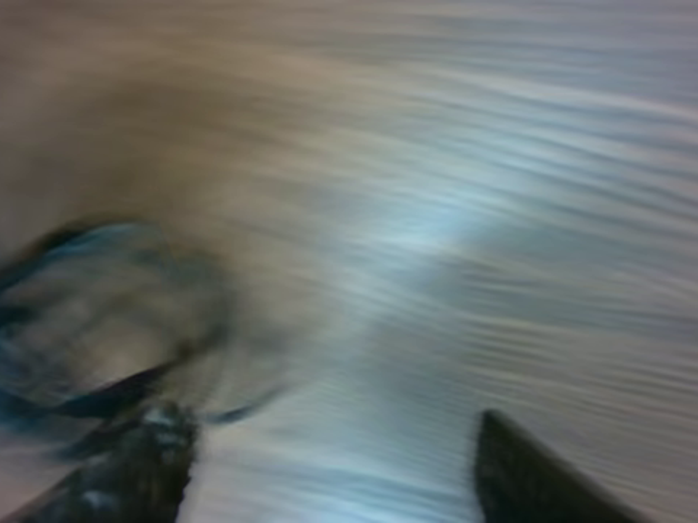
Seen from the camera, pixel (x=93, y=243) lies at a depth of 23.2 centimeters.
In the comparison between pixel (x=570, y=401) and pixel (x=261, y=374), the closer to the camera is pixel (x=570, y=401).
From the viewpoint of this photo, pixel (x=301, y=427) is 20.7 centimeters away.
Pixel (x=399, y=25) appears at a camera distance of 19.2 centimeters.
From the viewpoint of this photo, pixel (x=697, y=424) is 16.9 centimeters away.
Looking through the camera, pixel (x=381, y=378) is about 19.7 centimeters away.
